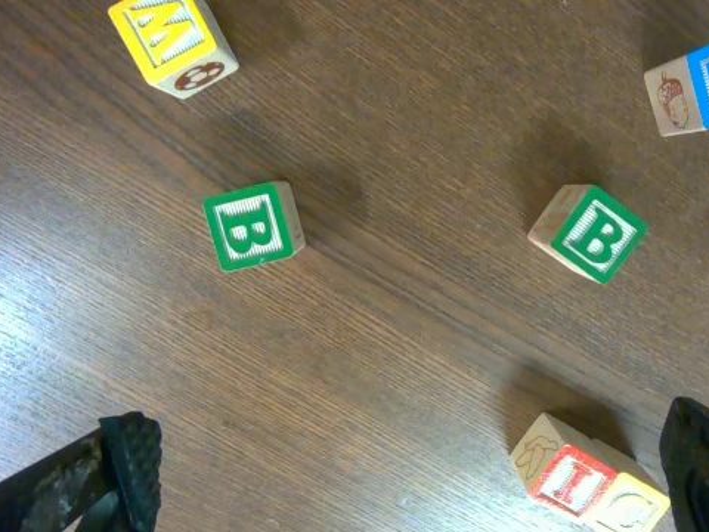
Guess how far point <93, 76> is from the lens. 21.6 centimetres.
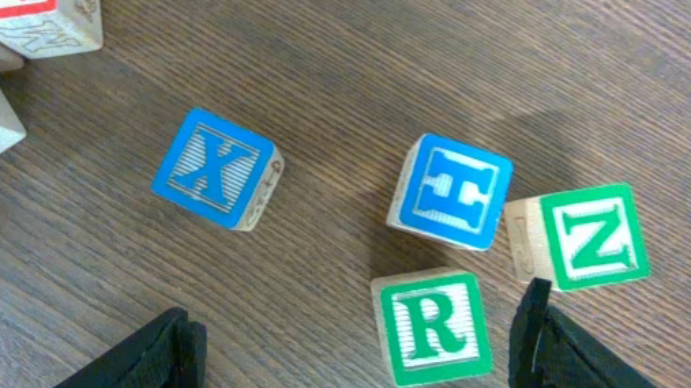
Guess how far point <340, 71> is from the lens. 17.2 centimetres.
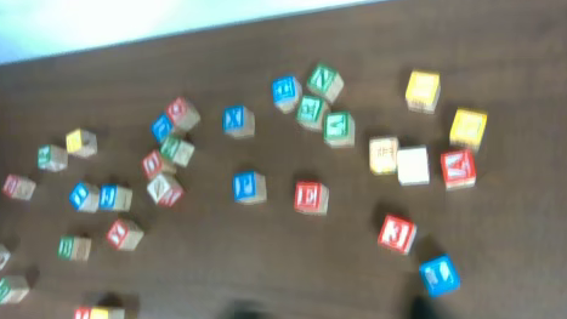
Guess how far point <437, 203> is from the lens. 41.8 centimetres.
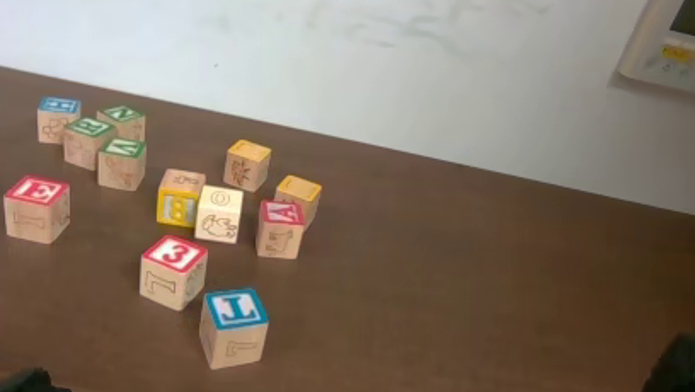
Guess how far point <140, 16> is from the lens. 55.7 centimetres.
